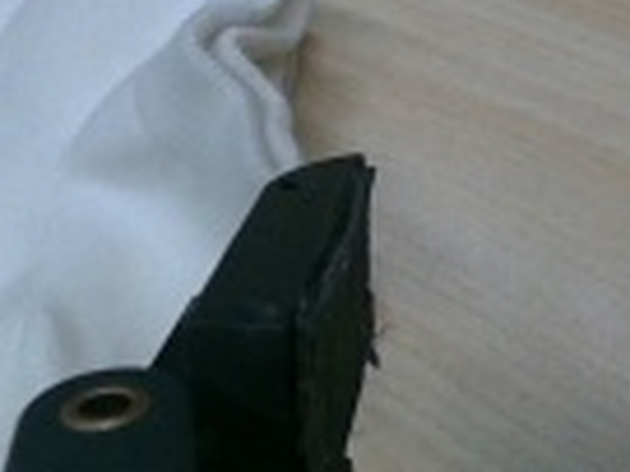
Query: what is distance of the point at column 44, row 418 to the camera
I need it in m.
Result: 0.070 m
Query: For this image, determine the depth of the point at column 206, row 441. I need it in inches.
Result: 2.9 in
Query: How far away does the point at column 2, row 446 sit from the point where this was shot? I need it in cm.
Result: 12.1 cm
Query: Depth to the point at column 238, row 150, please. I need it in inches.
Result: 5.5 in
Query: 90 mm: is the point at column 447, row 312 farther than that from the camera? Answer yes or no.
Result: yes
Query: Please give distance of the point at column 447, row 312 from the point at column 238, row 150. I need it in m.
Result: 0.036 m
